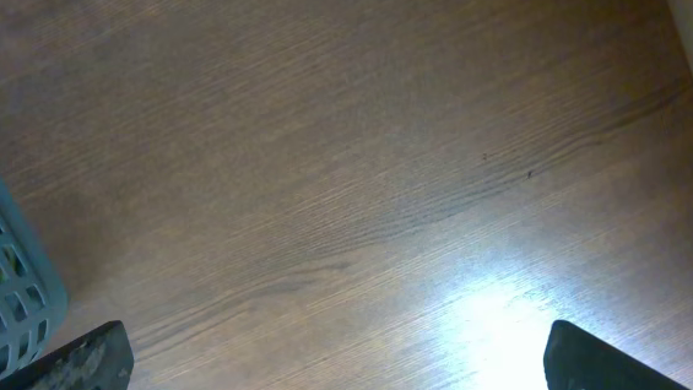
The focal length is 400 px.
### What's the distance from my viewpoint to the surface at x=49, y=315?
Approx. 0.321 metres.

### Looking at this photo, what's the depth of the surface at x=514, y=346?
Approx. 0.389 metres.

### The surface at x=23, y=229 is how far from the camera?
Approx. 0.338 metres.

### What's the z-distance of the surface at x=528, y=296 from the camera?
Approx. 0.386 metres.

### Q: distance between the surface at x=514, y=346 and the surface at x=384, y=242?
Approx. 0.168 metres.

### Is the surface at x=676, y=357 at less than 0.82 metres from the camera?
Yes.

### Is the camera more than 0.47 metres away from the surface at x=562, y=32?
No.

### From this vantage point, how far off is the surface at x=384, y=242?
Approx. 0.371 metres.

